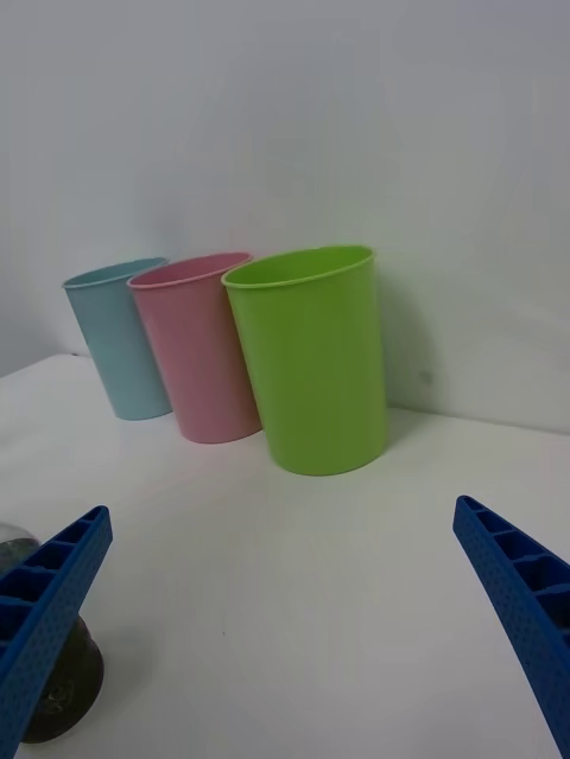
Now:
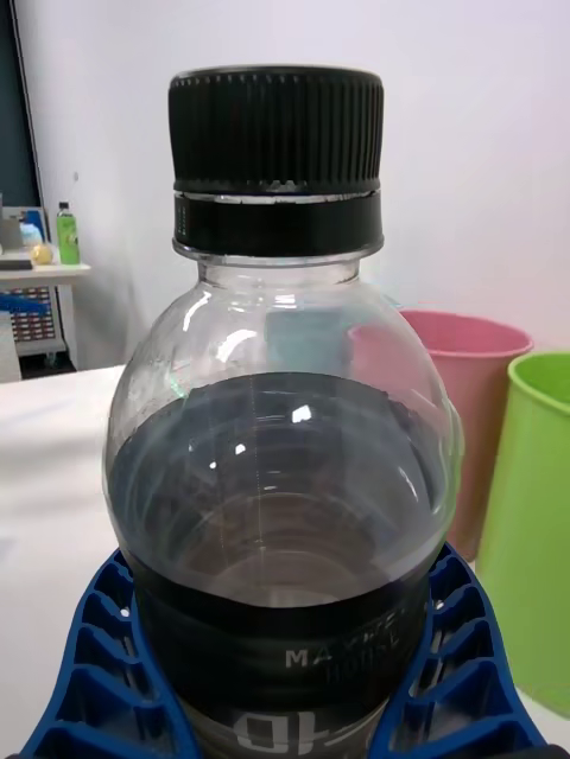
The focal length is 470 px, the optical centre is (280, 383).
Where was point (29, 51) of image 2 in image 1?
out of view
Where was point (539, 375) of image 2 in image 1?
[256, 276]
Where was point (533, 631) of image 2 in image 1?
[291, 434]
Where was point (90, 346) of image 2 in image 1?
out of view
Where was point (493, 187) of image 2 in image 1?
[202, 155]
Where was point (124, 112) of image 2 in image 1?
out of view
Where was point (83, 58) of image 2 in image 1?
out of view
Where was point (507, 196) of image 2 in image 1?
[212, 159]
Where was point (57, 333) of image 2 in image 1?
out of view
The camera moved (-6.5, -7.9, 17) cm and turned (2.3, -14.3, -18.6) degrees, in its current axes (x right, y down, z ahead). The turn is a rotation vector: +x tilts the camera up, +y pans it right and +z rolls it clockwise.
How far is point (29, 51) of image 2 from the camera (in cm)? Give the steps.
In image 1: out of view, so can't triangulate
Depth ≈ 250.0 cm
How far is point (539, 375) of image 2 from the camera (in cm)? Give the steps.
In image 1: (256, 276)
Lens distortion: small
Corrected for the turn = (256, 276) rotated by (-2.3, 14.3, 18.6) degrees = (406, 310)
Parallax in x = 406 − 539 = -133 px
Pixels from centre = 406 − 280 = 126 px
Depth = (focal length × move right − pixels from centre × move ahead) / parallax = (470 × (-6.5) − 126 × 17) / (-133) = (-3055 − 2142) / (-133) = -5197 / (-133) = 39.1 cm
